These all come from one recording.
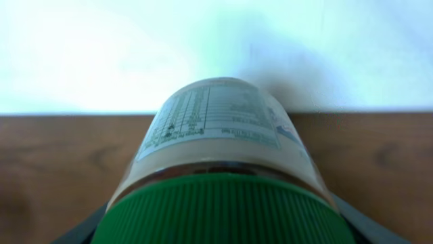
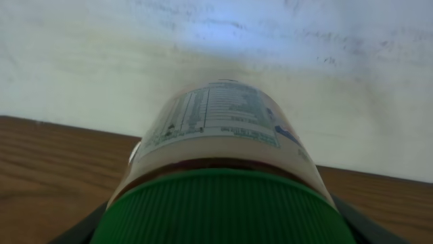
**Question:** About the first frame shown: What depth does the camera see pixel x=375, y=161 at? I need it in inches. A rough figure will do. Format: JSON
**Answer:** {"answer_in": 15}

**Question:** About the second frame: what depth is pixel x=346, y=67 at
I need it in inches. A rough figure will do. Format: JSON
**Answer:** {"answer_in": 6}

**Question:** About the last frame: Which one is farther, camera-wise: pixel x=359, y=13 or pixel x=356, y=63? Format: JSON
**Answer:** {"answer": "pixel x=356, y=63"}

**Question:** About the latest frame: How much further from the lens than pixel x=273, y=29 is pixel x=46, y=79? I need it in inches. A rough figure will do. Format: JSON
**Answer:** {"answer_in": 2}

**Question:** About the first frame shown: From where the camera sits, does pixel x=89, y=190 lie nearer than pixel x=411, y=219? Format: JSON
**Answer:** {"answer": false}

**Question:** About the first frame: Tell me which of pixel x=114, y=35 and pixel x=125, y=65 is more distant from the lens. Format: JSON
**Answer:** {"answer": "pixel x=125, y=65"}

